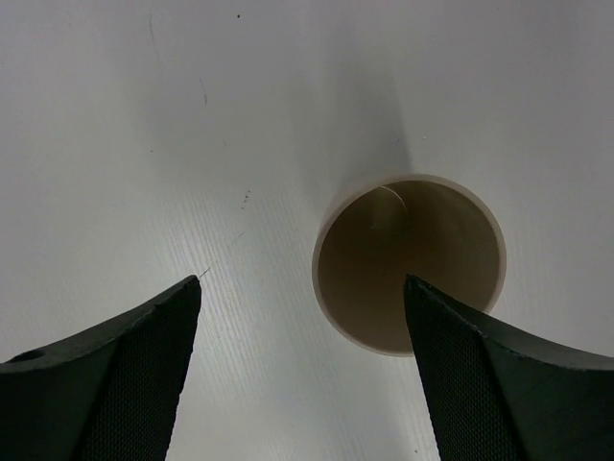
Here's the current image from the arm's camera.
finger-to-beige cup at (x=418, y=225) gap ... 114 mm.
